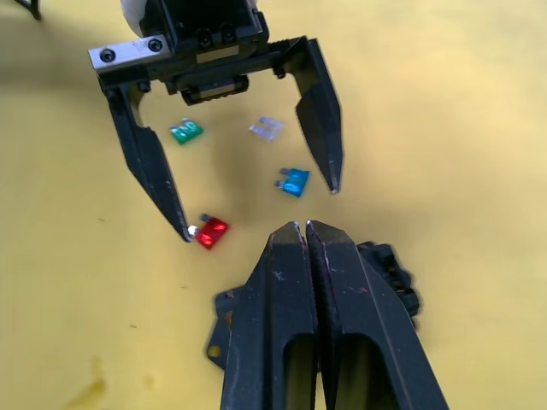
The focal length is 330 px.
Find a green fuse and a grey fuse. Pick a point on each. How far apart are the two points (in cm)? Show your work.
Green fuse: at (185, 131), depth ≈ 22.7 cm
Grey fuse: at (266, 129), depth ≈ 23.6 cm
Difference across the image ≈ 5.5 cm
Depth difference = 23.6 - 22.7 = 0.9 cm
Total distance = sqrt(difference across the image^2 + depth difference^2) = sqrt(5.5^2 + 0.9^2) = 5.6 cm
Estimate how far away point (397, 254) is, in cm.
19.5
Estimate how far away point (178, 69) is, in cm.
15.4
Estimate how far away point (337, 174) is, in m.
0.166
